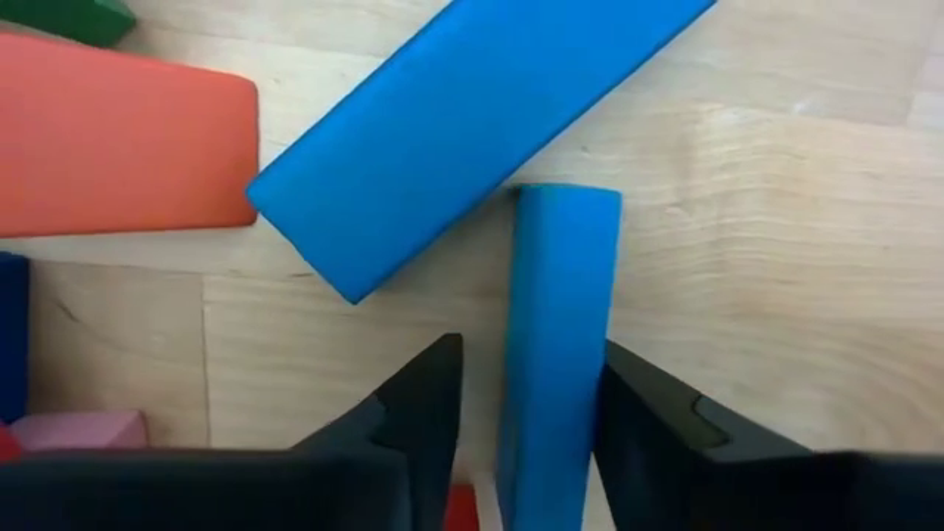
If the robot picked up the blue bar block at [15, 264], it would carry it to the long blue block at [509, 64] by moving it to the right in the frame.
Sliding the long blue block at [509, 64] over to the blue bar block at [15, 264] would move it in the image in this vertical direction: down.
